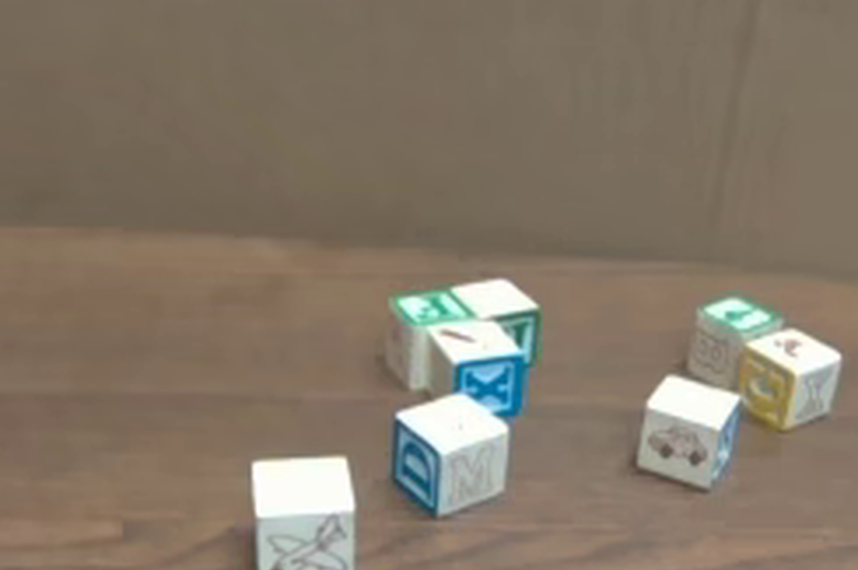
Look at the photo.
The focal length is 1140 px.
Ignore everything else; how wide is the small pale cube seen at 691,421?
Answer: around 0.035 metres
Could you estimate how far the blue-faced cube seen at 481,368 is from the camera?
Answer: around 0.457 metres
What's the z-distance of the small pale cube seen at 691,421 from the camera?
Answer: around 0.433 metres
